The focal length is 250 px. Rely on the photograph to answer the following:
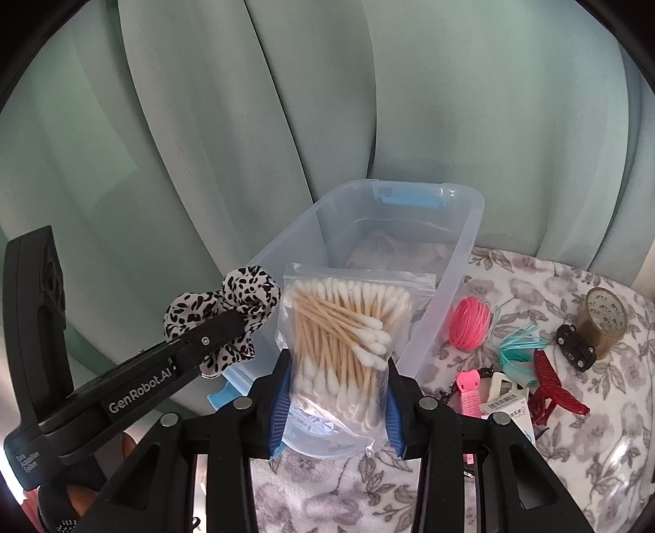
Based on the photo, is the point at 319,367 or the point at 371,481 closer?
the point at 319,367

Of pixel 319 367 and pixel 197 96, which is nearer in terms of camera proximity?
pixel 319 367

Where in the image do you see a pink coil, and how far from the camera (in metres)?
(470, 320), 0.253 metres

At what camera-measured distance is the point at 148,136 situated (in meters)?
0.207

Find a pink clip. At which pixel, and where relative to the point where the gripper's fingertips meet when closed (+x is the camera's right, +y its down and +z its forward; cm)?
(468, 389), offset (14.8, 7.4, 10.0)

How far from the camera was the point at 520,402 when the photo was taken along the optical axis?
0.174 metres

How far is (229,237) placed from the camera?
0.296m

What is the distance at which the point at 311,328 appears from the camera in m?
0.108

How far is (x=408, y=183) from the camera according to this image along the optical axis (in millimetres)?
295

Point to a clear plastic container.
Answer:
[462, 262]

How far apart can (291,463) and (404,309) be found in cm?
25.7

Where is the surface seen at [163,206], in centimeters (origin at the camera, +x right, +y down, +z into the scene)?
(-22.6, -11.0, 27.0)

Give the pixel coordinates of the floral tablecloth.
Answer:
(593, 443)

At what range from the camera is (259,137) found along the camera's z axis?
276 mm

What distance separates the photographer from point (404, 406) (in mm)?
77

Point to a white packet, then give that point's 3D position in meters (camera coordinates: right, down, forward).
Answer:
[507,397], at (0.175, 0.109, 0.188)

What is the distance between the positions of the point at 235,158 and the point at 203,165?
4.8 cm

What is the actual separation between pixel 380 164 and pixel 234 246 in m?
0.241

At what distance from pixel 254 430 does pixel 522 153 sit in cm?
37.9

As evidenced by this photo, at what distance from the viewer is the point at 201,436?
0.063m

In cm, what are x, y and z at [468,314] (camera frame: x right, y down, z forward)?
(15.6, 3.0, 25.7)
